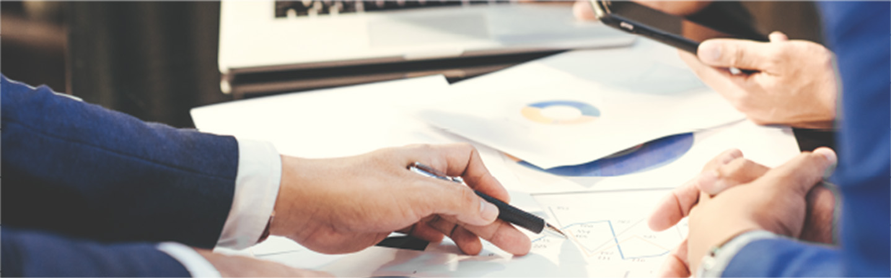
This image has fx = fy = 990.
Ignore everything else; how wide is the black pen at (502, 207)? A rough figure will do. Tell me briefly.
Answer: roughly 13mm
Check which of the black pen at (502, 207) and the white paper at (585, 83) is farther from the camera. Tell me briefly.
Answer: Farther: the white paper
I'd like the distance from the camera to the white shirt cuff at (252, 194). A rough figure will do. Tell me briefly.
Answer: About 688mm from the camera.
Roughly how long would you say the black pen at (502, 207) is? A rough figure will do. Answer in a sentence.
Answer: I'd put the black pen at (502, 207) at 124mm.
